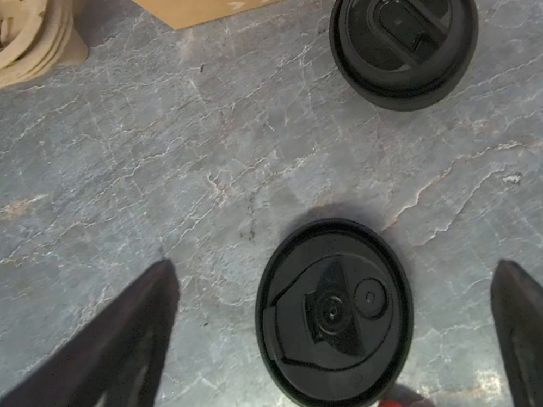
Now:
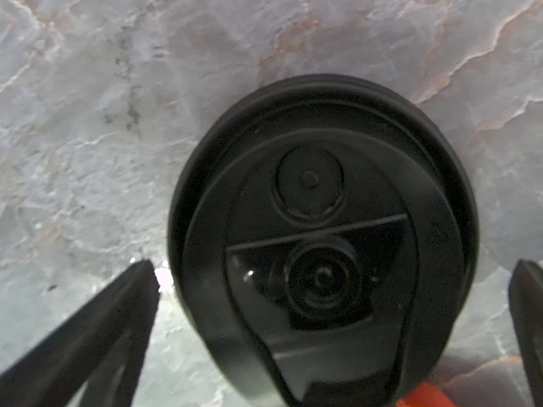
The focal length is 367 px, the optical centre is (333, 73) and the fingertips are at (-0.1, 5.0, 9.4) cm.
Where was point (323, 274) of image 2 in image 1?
[332, 312]
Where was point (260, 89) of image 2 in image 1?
[308, 222]
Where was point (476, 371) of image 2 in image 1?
[425, 400]
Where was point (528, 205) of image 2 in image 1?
[443, 289]
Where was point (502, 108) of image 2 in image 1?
[423, 234]
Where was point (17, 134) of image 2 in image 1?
[202, 241]
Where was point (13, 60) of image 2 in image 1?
[206, 207]
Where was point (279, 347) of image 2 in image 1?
[311, 350]
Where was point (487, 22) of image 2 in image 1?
[412, 190]
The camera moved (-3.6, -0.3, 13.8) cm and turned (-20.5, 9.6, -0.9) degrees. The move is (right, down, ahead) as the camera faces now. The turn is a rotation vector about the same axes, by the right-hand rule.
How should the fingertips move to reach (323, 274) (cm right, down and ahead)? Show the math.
Same point in image 1: (332, 312)
Lens distortion: small, but non-square pixels can throw off triangulation
Depth by eye ≈ 9.0 cm
Right of the camera ≈ -0.2 cm
Down from the camera ≈ 4.6 cm
From the fingertips = (right, down, depth) − fingertips = (-0.2, 4.6, 9.0) − (-0.1, 5.0, 9.4) = (-0.1, -0.4, -0.4) cm
Between the fingers? yes
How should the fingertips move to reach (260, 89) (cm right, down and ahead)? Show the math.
Same point in image 1: (308, 222)
Lens distortion: small
Without the rotation = (308, 222) rotated by (20.5, -9.6, 0.9) degrees = (247, 84)
Disparity in x = 247 − 260 = -13 px
Pixels from centre = 247 − 333 = -86 px
Depth = (focal length × move right − pixels from centre × move ahead) ÷ disparity = (367 × (-3.6) − (-86) × 13.8) ÷ (-13) = (-1321.2 − (-1186.8)) ÷ (-13) = -134.4 ÷ (-13) = 10.3 cm
Right of the camera = (x − centre x) × depth ÷ focal length = (260 − 333) × 10.3 ÷ 367 = -2.0 cm
Down from the camera = (y − centre y) × depth ÷ focal length = (89 − 73) × 10.3 ÷ 367 = 0.4 cm
From the fingertips = (right, down, depth) − fingertips = (-2.0, 0.4, 10.3) − (-0.1, 5.0, 9.4) = (-1.9, -4.6, 0.9) cm
Between the fingers? no
